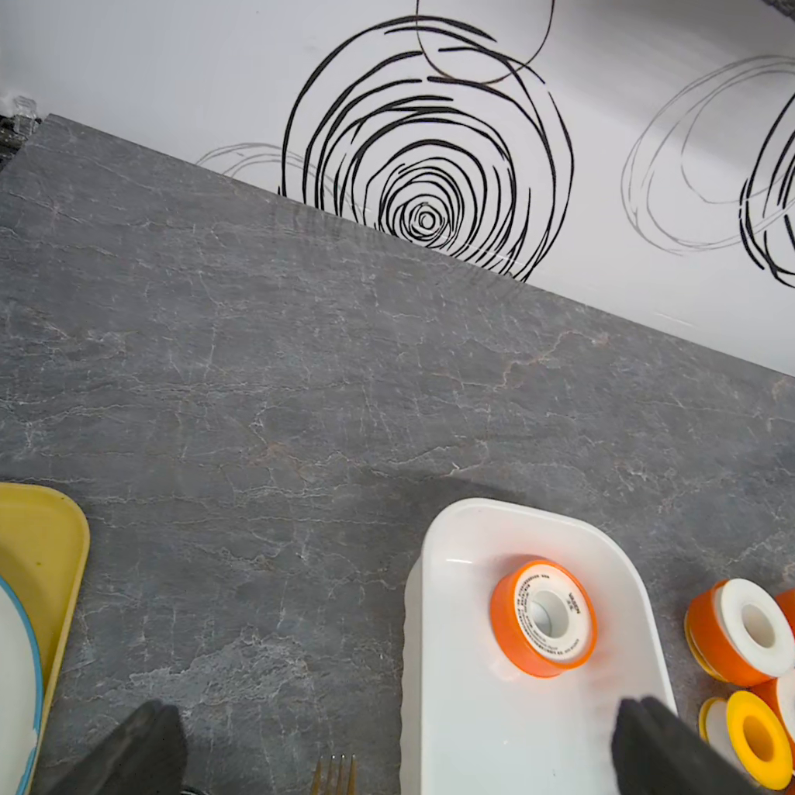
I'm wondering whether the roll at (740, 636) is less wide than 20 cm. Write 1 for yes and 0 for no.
1
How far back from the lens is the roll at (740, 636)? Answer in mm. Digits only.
386
